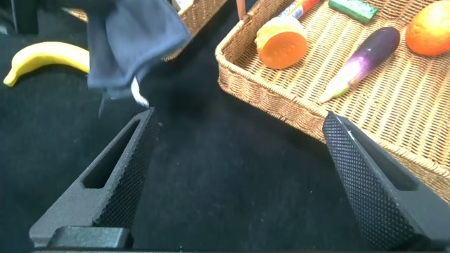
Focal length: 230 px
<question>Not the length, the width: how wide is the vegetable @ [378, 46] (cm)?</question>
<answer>3.5</answer>
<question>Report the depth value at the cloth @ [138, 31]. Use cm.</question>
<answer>25.7</answer>
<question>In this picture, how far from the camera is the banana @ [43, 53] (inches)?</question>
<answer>15.5</answer>
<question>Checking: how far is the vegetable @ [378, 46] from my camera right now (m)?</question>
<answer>0.342</answer>
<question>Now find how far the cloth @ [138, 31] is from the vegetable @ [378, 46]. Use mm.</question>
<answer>343</answer>
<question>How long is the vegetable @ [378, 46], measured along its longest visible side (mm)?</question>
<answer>169</answer>
